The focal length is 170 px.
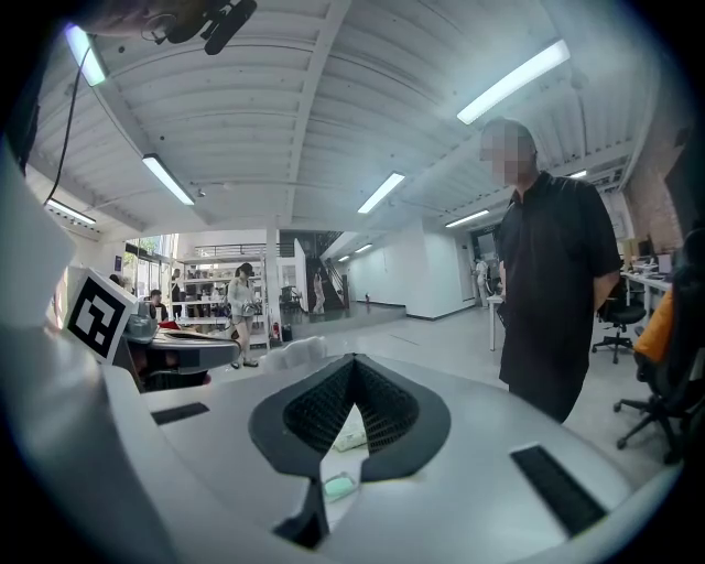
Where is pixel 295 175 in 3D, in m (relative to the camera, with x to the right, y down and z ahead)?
(-0.901, -1.485, 2.184)

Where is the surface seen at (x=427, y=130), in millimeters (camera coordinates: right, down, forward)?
(859, -1738, 1527)

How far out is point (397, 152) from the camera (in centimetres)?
194.6

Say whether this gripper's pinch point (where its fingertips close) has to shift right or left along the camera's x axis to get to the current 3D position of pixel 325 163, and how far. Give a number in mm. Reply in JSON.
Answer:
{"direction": "left", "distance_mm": 432}

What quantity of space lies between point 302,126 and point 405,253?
13.029ft

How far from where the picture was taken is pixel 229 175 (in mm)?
1879

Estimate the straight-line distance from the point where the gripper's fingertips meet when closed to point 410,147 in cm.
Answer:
257.1

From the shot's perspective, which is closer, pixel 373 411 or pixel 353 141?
pixel 373 411

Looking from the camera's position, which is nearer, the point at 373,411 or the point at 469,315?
the point at 373,411

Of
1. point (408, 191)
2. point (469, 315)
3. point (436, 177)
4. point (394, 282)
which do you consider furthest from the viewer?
point (394, 282)

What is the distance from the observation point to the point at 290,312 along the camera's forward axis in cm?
448.9

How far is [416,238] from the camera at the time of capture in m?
4.268

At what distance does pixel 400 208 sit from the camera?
3.725 m

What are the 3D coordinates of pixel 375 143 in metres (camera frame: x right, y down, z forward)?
(0.237, -1.666, 1.778)

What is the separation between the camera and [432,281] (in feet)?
13.197

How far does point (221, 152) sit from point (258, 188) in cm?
92.8

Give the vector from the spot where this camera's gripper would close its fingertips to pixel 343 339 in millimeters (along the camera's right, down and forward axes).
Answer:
(-275, 1336, 3323)

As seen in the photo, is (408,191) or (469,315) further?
(469,315)

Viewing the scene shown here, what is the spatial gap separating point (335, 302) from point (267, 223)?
9.761 ft

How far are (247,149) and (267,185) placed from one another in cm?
81.3

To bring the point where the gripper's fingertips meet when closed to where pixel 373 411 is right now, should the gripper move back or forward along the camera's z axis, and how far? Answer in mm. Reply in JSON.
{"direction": "back", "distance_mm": 24}

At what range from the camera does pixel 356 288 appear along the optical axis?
565.0 centimetres

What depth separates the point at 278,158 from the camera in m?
1.818

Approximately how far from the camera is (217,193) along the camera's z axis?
2.173 metres

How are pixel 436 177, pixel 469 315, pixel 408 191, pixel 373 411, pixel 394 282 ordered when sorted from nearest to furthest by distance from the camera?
pixel 373 411 → pixel 436 177 → pixel 408 191 → pixel 469 315 → pixel 394 282

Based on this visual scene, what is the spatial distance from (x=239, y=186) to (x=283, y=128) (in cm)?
137.3

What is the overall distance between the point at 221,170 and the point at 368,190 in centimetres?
241.0
